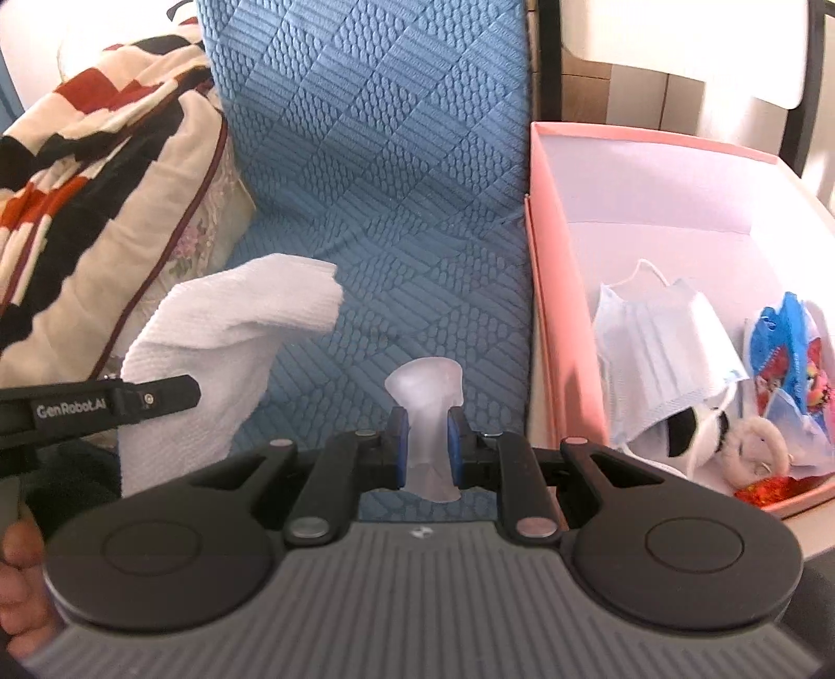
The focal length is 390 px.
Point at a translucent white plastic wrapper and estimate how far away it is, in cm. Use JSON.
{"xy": [427, 387], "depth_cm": 14.6}
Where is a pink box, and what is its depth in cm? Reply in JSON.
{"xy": [723, 218], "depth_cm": 34.9}
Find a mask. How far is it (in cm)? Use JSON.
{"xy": [668, 356], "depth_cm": 20.8}
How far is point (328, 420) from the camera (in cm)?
29.1
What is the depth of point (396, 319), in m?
0.345
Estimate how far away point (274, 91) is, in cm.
36.6
